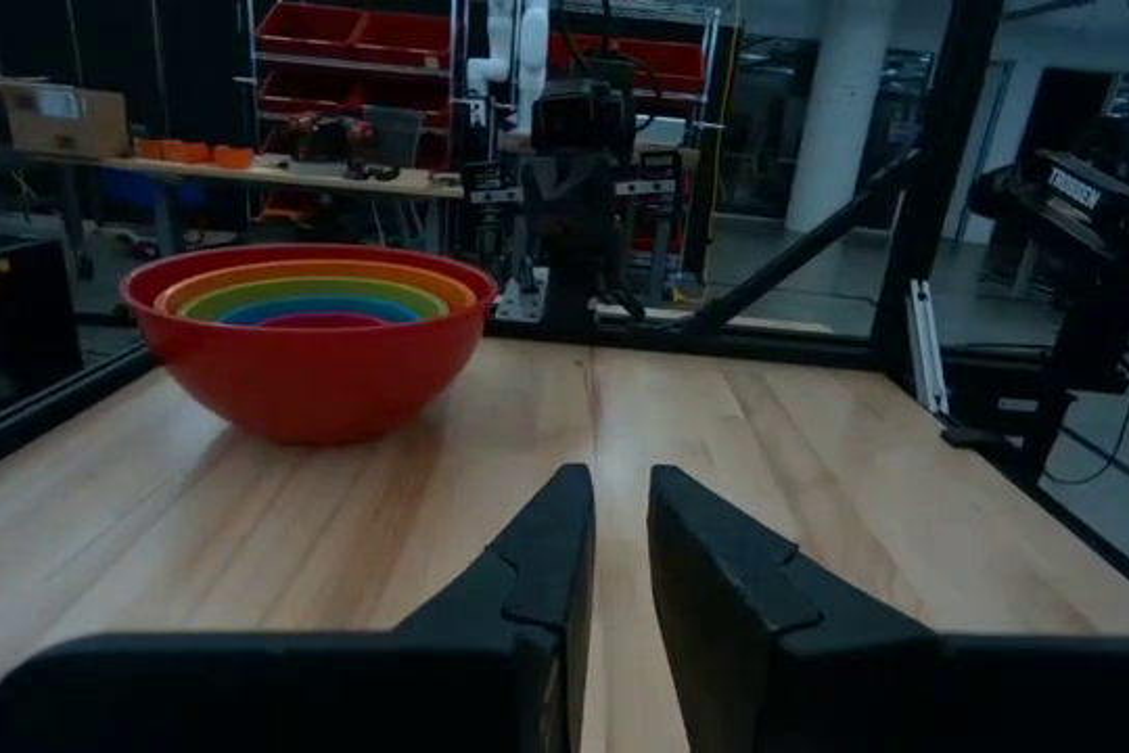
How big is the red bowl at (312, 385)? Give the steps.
Real size ~ 20.6 cm
Edges: (149, 345), (475, 345)
Size in pixels = 475 - 149 = 326 px
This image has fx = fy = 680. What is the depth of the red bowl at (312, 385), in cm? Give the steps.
Depth = focal length * real size / size in pixels = 680 * 20.6 / 326 = 43.0 cm
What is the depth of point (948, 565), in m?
0.418
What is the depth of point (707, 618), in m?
0.077
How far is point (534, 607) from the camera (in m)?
0.062
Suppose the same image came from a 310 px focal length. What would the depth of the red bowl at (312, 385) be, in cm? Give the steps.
Depth = focal length * real size / size in pixels = 310 * 20.6 / 326 = 19.6 cm
